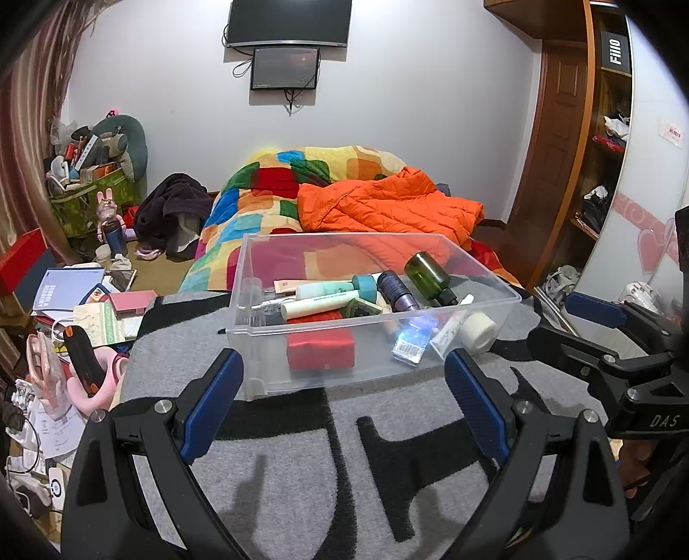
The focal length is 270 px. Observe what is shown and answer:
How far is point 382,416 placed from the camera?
18.5 centimetres

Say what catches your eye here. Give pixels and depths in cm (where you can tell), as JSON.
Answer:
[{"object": "colourful quilt", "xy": [267, 190], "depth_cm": 77.6}, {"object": "purple bottle", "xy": [398, 291], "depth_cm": 29.0}, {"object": "clear plastic bin", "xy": [254, 345]}, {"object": "shiny packet", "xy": [413, 345], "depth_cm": 20.4}, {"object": "orange jacket", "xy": [387, 207], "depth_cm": 63.2}, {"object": "white tape roll", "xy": [482, 331], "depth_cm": 22.6}]

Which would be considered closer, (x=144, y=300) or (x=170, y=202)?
(x=144, y=300)

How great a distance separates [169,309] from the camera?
0.260 m

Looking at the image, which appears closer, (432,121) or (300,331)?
(300,331)

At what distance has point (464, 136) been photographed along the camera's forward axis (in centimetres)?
171.7

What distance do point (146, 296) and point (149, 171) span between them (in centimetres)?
135.5

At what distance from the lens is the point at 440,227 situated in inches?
22.92

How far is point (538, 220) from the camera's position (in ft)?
5.864

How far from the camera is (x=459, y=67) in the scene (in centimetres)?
134.9

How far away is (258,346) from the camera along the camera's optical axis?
15.9cm

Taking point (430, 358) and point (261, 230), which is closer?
point (430, 358)

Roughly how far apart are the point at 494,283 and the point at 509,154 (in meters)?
2.381

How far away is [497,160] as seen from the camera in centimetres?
188.9

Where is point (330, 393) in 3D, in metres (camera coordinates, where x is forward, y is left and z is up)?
(0.202, 0.012, -0.094)

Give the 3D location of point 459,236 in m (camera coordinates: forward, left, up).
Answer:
(0.593, -0.278, 0.101)

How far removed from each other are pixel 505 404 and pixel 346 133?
5.973ft

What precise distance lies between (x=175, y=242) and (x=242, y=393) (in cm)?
84.4
